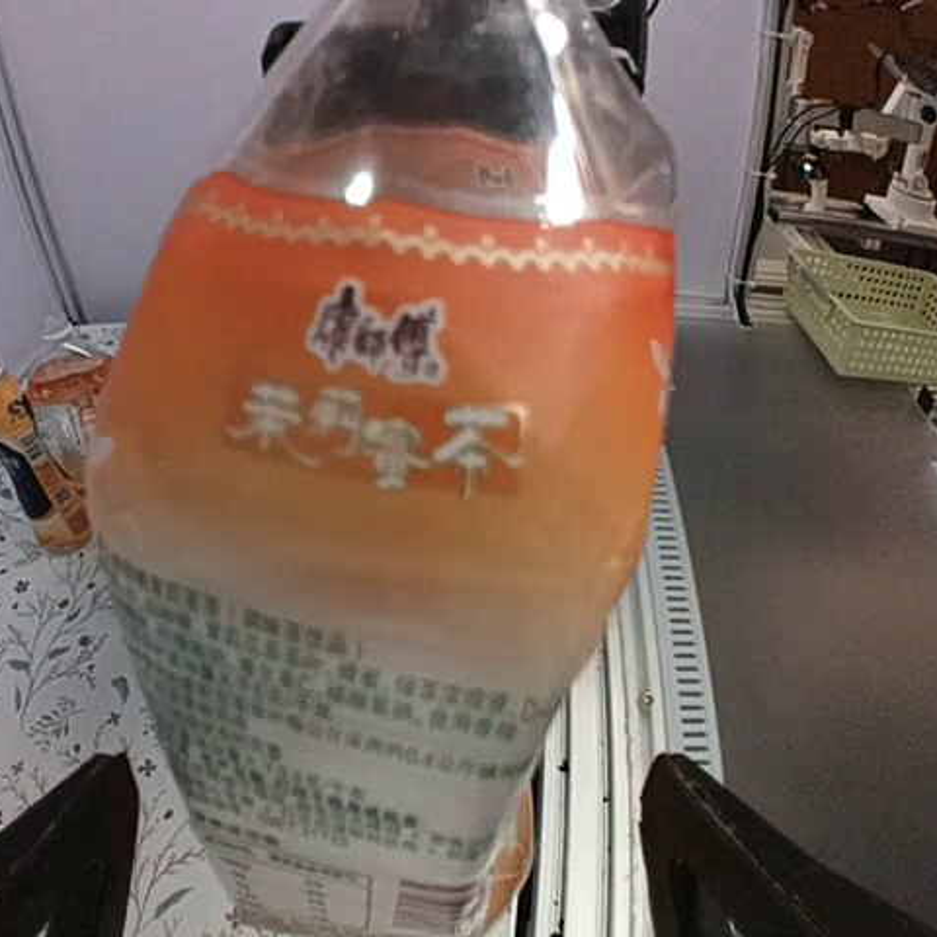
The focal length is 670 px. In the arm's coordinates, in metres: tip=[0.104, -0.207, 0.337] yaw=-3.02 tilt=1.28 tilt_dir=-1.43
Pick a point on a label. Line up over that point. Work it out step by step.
Label: at (393, 490)
Where the gripper would land: (388, 796)
Error right in the picture ≈ 0.005 m
Error up in the picture ≈ 0.000 m
Picture right, in the arm's axes = (cos(yaw), sin(yaw)) = (cos(-3.02), sin(-3.02)) = (-0.993, -0.121)
Picture up, in the arm's axes = (-sin(yaw), cos(yaw)) = (0.121, -0.993)
Move = error right · picture right + error up · picture up = 0.005 · (-0.993, -0.121) + 0.000 · (0.121, -0.993) = (-0.005, -0.001) m
Target = tip + move = (0.104, -0.207) + (-0.005, -0.001) = (0.099, -0.208) m
Length of the move = √((-0.005)² + (-0.001)²) = 0.005 m
Lined up to begin with (within 0.02 m)? 0.005 < 0.02, so yes
